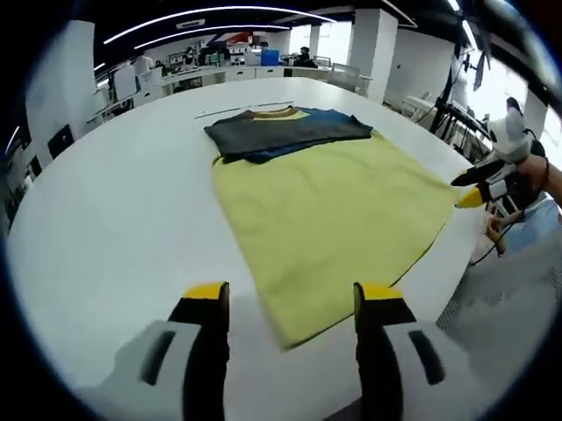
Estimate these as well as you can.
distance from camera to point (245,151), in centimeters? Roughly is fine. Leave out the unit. 26
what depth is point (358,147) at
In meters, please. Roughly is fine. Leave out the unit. 0.30
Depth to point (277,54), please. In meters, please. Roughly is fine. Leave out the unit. 1.88
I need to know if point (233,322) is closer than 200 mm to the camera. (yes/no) Yes.
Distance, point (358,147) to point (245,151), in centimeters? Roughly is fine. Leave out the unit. 20
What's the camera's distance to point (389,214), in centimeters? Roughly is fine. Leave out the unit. 19
